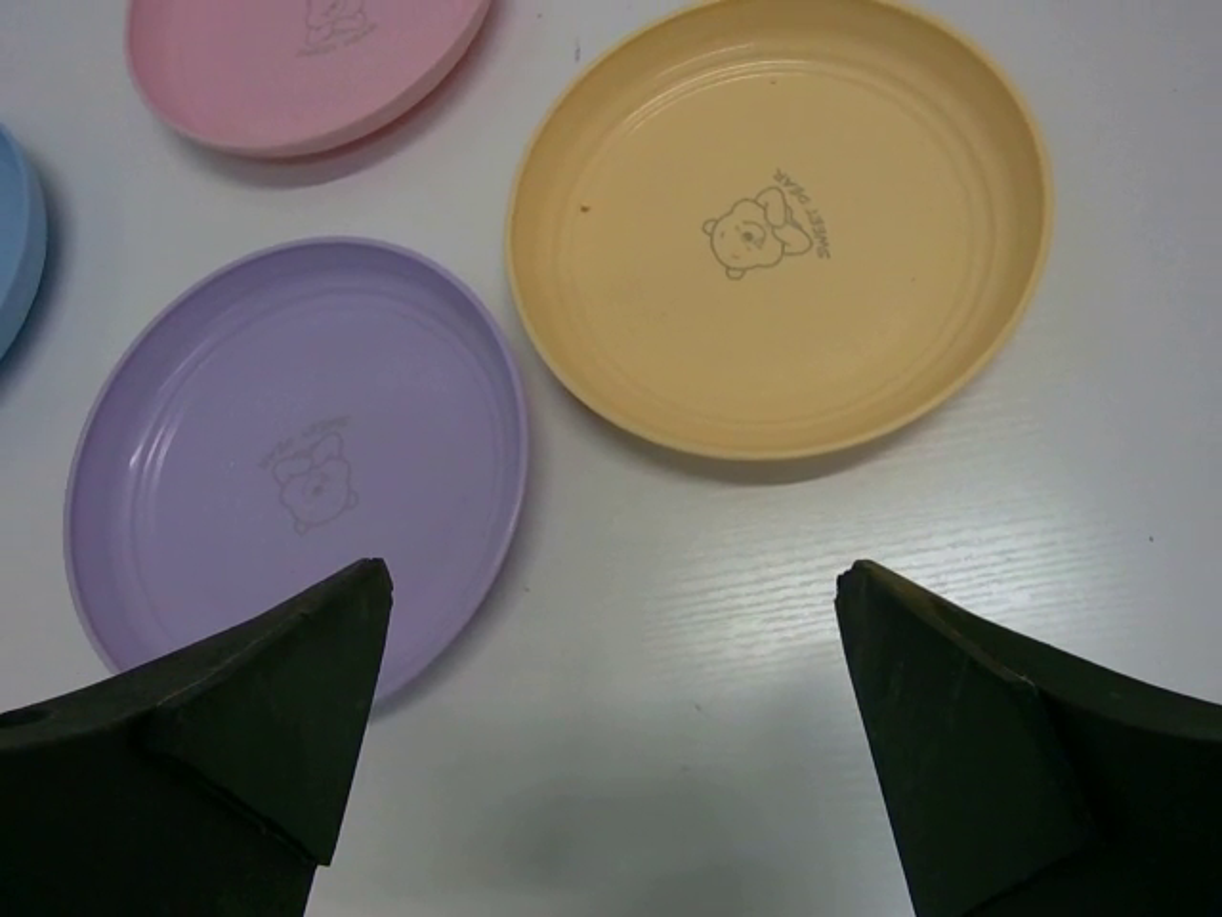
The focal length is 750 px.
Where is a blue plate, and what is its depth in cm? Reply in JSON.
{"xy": [23, 209], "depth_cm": 36.1}
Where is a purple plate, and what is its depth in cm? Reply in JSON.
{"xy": [316, 415], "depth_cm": 31.8}
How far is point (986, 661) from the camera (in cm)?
9.2
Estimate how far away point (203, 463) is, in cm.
32.2
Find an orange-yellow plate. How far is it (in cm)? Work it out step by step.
Position in the image: (783, 211)
Endpoints: (508, 229), (1049, 229)
Size in the image = 1049 - 508 = 541 px
Actual size ≈ 19.6 cm
Distance = focal length × actual size / size in the image = 750 × 19.6 / 541 = 27.2 cm
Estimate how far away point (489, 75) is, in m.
0.35
